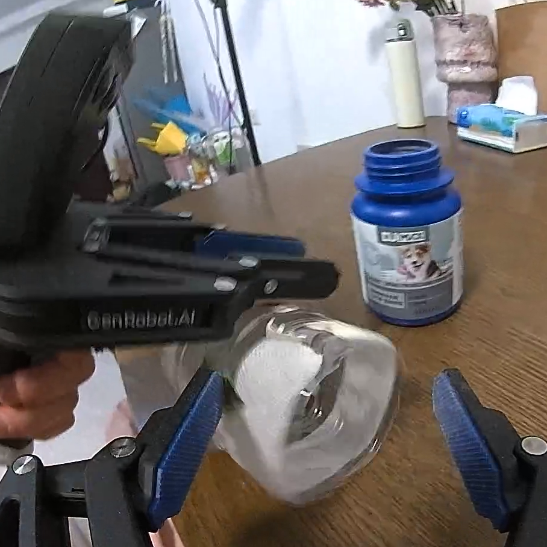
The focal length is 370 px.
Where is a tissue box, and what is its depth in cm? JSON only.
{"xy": [516, 132], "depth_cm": 46.1}
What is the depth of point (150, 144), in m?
2.347
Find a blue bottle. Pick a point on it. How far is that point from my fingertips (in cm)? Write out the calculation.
Where the fingertips would meet: pixel (331, 377), depth: about 12.9 cm
Blue bottle: pixel (406, 209), depth: about 17.9 cm
Ahead = object depth - fingertip depth = 17.9 - 12.9 = 5.0 cm
Right of the fingertips: about 3.7 cm
Down from the fingertips: about -6.9 cm
Total distance = sqrt(ahead^2 + right^2 + down^2) = sqrt(5.0^2 + 3.7^2 + (-6.9)^2) = 9.3 cm
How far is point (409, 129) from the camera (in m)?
0.700
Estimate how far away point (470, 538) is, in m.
0.105
